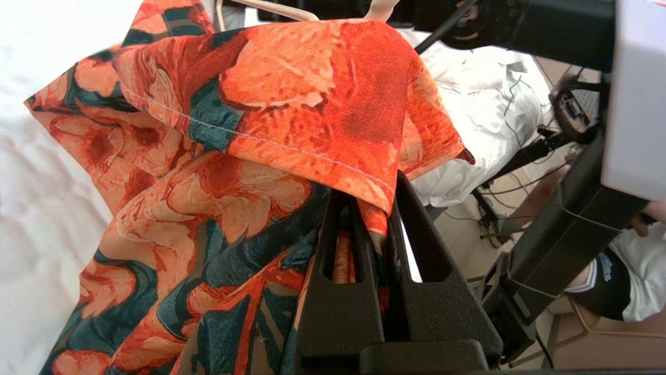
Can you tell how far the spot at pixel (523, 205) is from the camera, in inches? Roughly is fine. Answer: 64 inches
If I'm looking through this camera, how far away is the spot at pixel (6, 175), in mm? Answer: 351 millimetres
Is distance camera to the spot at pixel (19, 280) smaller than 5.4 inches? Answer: no
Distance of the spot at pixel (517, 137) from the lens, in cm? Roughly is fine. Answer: 119 centimetres
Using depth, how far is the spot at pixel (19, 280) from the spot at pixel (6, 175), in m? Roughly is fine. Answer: 0.11 metres
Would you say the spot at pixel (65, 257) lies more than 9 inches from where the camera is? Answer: yes
